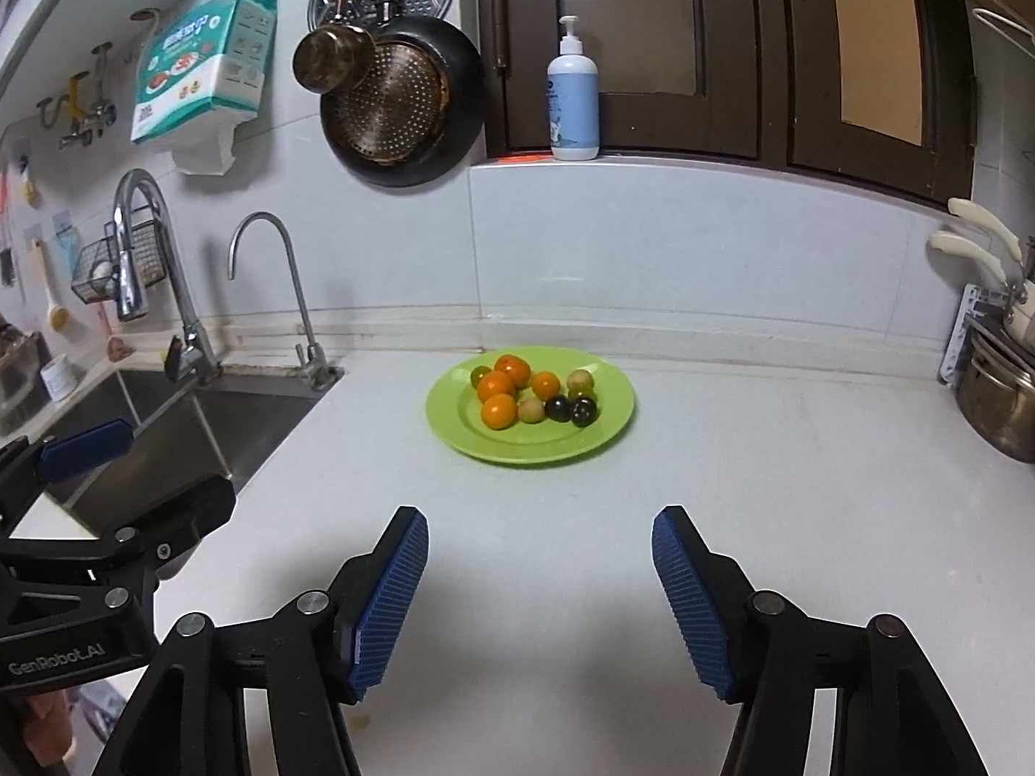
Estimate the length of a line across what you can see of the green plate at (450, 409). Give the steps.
Actual size ≈ 21.8 cm
Opposite edges: (426, 405), (634, 405)
Apparent size = 634 − 426 = 208 px
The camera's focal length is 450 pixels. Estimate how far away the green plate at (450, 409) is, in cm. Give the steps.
Distance = focal length × actual size ÷ apparent size = 450 × 21.8 ÷ 208 = 47.2 cm
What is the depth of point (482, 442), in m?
0.423
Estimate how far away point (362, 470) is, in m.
0.410
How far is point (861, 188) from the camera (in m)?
0.451
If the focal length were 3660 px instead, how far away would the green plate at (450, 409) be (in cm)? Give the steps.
Distance = focal length × actual size ÷ apparent size = 3660 × 21.8 ÷ 208 = 383.6 cm
